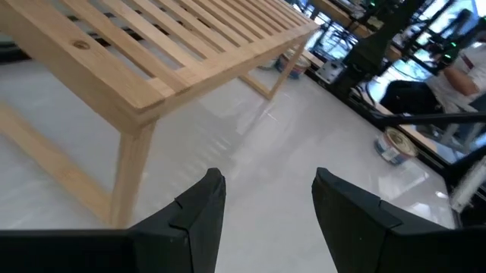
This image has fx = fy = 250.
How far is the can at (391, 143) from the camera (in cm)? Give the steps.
True span: about 7.6 cm
Edges: (382, 134), (407, 159)
Apparent span = sqrt((407 - 382)^2 + (159 - 134)^2) = 35 px
Depth = focal length * true span / apparent span = 250 * 7.6 / 35 = 54.3 cm
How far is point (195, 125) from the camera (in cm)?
38.2
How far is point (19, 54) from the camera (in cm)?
31.7
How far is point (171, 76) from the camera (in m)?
0.113
